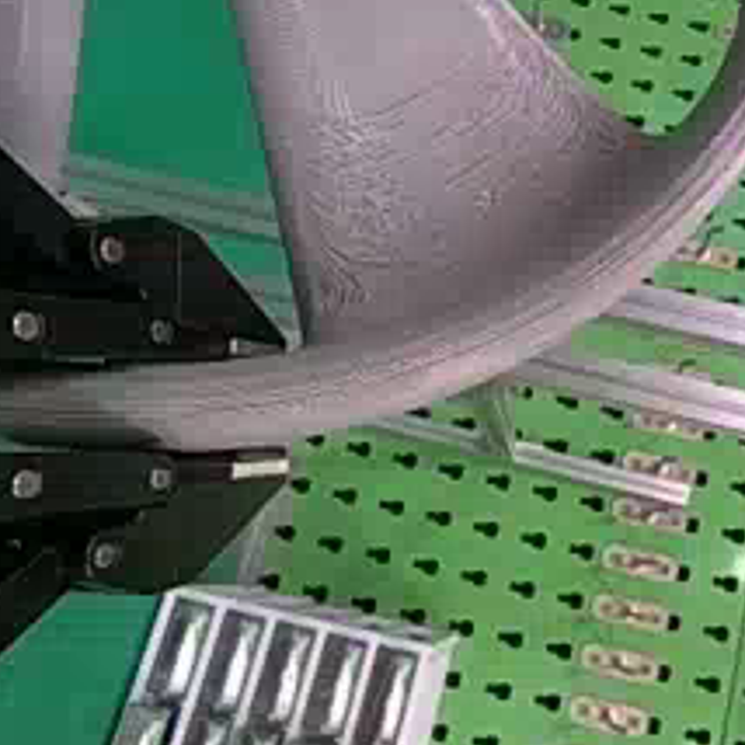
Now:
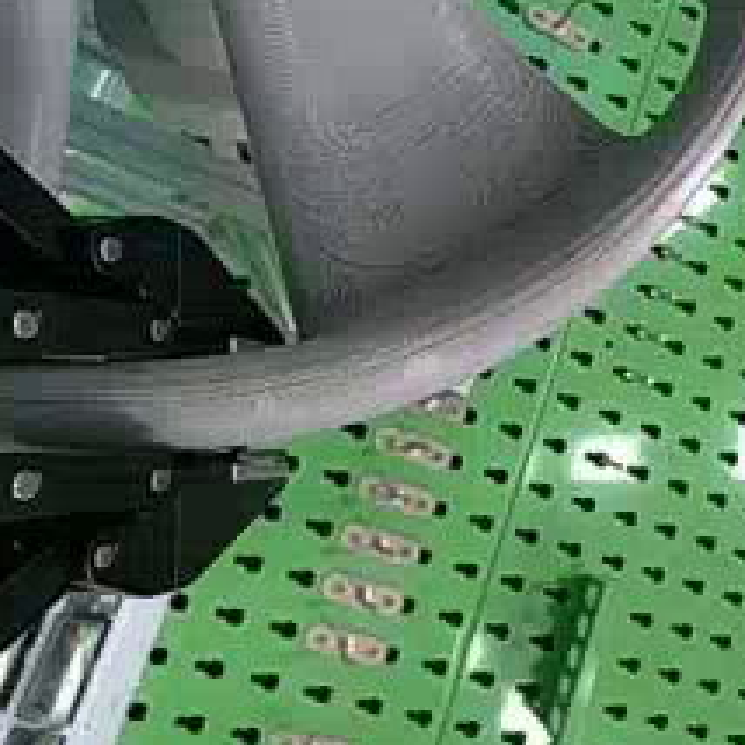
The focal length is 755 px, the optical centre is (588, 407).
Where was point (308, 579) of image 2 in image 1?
[554, 703]
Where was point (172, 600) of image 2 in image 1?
[432, 728]
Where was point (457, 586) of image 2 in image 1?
[700, 701]
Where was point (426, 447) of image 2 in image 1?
[653, 561]
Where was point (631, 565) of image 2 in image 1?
out of view
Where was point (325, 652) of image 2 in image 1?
out of view
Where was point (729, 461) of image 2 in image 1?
out of view
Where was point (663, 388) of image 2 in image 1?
out of view
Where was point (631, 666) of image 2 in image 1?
out of view
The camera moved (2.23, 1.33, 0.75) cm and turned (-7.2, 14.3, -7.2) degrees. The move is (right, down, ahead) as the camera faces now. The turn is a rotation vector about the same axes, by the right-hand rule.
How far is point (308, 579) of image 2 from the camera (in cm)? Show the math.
Match in image 1: (554, 703)
Lens distortion: small
Without the rotation = (554, 703) rotated by (7.2, -14.3, 7.2) degrees = (333, 591)
Shift in x = 333 − 308 = 25 px
Pixels from centre = 333 − 588 = -255 px
Depth = (focal length × move right − pixels from centre × move ahead) / shift = (755 × 2.23 − (-255) × 0.75) / 25 = (1683.65 − (-191.25)) / 25 = 1874.9 / 25 = 75.0 cm
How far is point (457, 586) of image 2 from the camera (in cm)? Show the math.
Match in image 1: (700, 701)
Lens distortion: small
Without the rotation = (700, 701) rotated by (7.2, -14.3, 7.2) degrees = (480, 596)
Shift in x = 480 − 457 = 23 px
Pixels from centre = 480 − 588 = -108 px
Depth = (focal length × move right − pixels from centre × move ahead) / shift = (755 × 2.23 − (-108) × 0.75) / 23 = (1683.65 − (-81)) / 23 = 1764.65 / 23 = 76.7 cm
